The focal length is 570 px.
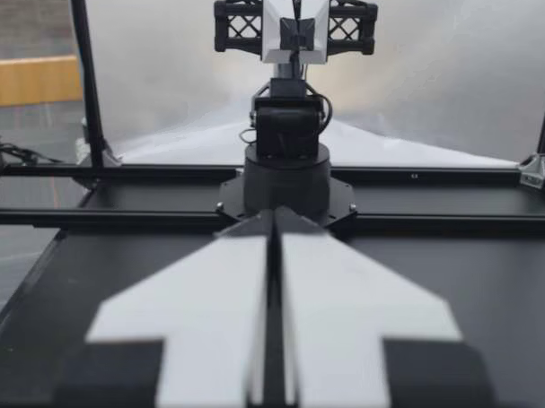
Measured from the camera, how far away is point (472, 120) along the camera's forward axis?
0.98 m

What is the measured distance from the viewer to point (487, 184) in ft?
2.91

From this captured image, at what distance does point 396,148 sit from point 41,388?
71.0 centimetres

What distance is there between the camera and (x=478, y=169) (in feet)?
2.94

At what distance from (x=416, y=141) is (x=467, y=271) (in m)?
0.41

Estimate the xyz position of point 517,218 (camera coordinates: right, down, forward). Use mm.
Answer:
(322, 19, 753)

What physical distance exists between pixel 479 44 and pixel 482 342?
1.797 ft

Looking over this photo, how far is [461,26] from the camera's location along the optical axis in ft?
3.02

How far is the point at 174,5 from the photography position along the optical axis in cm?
93.7

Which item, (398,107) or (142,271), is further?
(398,107)

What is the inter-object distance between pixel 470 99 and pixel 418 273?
426mm

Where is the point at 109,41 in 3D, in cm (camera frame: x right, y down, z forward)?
(-27.2, -27.3, 95.7)

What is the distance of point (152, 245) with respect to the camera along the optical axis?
0.74m

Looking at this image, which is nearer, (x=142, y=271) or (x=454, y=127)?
(x=142, y=271)

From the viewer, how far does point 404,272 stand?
0.68 metres

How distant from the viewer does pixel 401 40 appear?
3.145 ft

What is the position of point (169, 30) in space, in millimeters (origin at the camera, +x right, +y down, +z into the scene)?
(-173, -290, 958)

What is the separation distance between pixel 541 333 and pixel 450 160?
0.44m

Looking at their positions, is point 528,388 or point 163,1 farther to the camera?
point 163,1

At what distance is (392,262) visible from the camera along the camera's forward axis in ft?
2.27

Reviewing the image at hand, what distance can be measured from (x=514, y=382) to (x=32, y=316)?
19.04 inches
